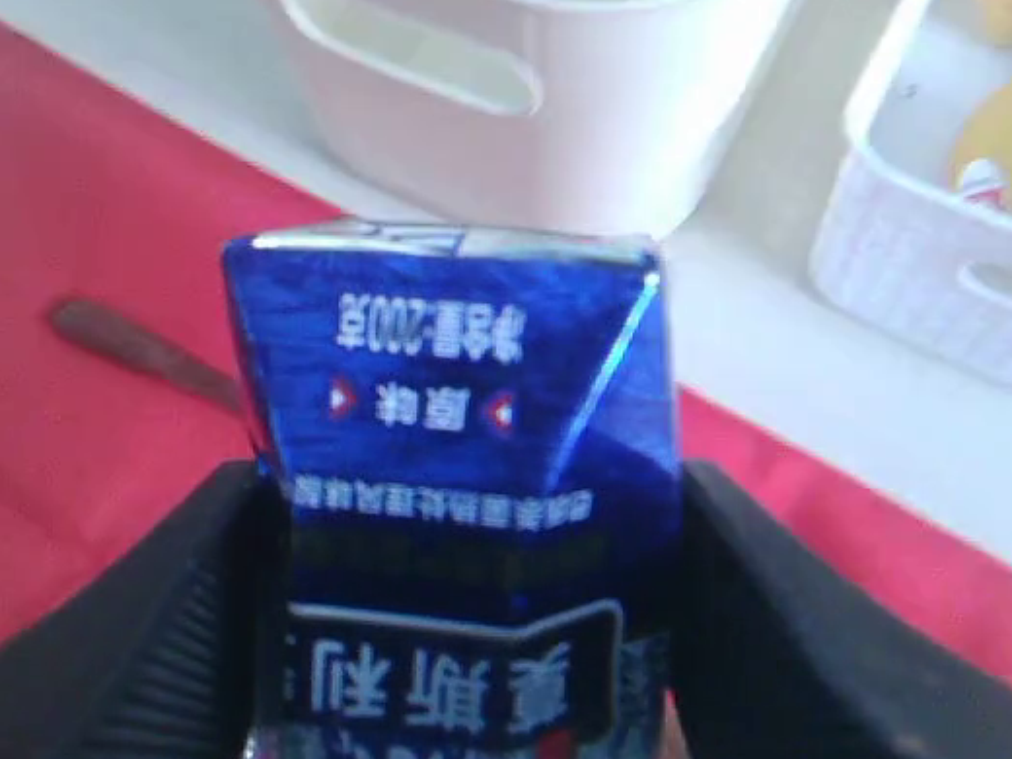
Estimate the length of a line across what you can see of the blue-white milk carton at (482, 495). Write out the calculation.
Real size ≈ 4.1 cm
Endpoints: (283, 495), (682, 495)
Apparent size = 682 - 283 = 399 px
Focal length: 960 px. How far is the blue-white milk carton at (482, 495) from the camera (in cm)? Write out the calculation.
Depth = focal length × real size / apparent size = 960 × 4.1 / 399 = 9.9 cm
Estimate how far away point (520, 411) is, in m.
0.092
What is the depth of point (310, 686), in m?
0.095
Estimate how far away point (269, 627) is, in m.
0.107
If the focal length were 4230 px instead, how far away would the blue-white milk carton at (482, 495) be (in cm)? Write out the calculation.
Depth = focal length × real size / apparent size = 4230 × 4.1 / 399 = 43.5 cm
